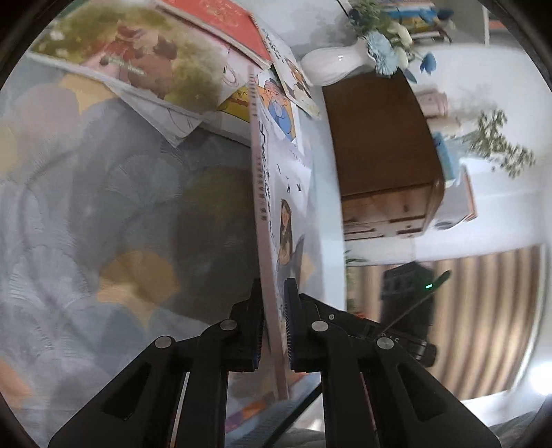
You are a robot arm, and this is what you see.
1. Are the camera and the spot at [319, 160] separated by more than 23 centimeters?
yes
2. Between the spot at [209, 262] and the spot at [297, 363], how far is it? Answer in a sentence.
That's roughly 10.6 centimeters.
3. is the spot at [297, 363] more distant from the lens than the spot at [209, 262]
no
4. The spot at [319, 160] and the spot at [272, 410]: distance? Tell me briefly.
40.1 centimeters or so.
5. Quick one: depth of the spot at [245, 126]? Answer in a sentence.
It's about 17.9 centimeters away.
